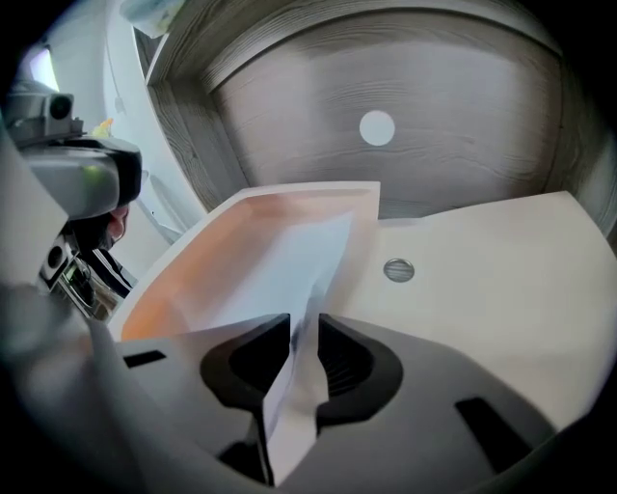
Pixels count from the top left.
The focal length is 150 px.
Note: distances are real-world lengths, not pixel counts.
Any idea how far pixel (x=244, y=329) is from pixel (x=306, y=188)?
16.5 cm

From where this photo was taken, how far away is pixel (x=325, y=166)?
24.5 cm

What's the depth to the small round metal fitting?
12.9 cm

